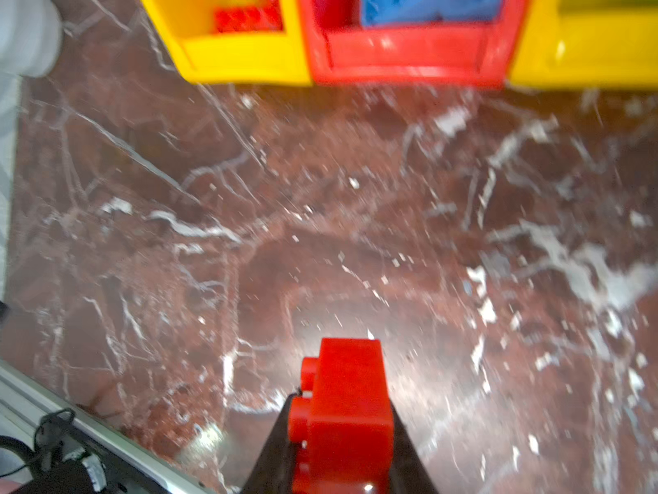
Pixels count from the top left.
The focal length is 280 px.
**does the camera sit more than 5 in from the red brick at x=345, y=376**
No.

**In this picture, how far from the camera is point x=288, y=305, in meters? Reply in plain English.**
The z-distance from the camera to point x=288, y=305 is 0.239 m.

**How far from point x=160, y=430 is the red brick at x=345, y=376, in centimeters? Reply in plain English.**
Measured point to point, the red brick at x=345, y=376 and point x=160, y=430 are 32.2 cm apart.

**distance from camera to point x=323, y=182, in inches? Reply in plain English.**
The camera sees point x=323, y=182 at a depth of 8.9 in.

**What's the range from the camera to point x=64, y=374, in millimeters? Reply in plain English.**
The range from the camera to point x=64, y=374 is 352 mm.

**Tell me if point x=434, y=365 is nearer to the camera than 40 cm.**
Yes.

